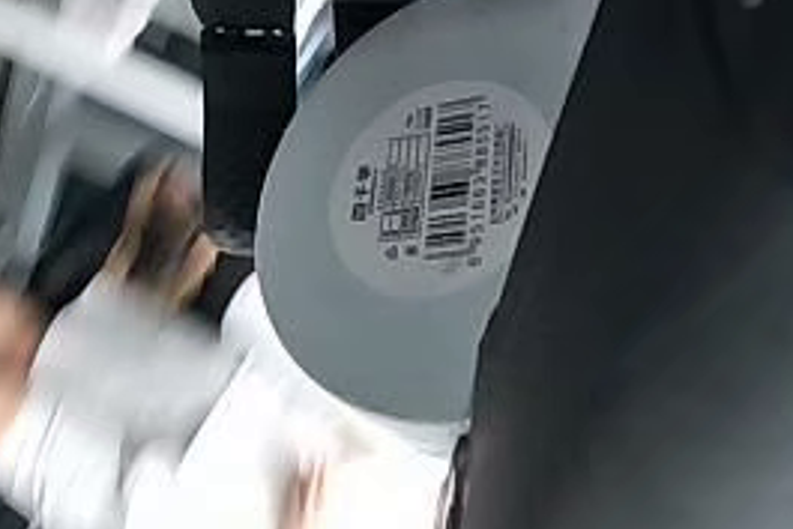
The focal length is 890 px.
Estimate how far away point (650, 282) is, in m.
0.052
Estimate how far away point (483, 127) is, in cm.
11.1
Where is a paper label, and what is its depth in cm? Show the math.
Pixel: (429, 183)
Opposite edges: (389, 295), (481, 80)
Size in the image = √((481 − 389)² + (295 − 80)²) = 234 px
Actual size ≈ 3.0 cm
Distance from the camera = focal length × actual size / size in the image = 890 × 3.0 / 234 = 11.4 cm
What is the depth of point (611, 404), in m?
0.054
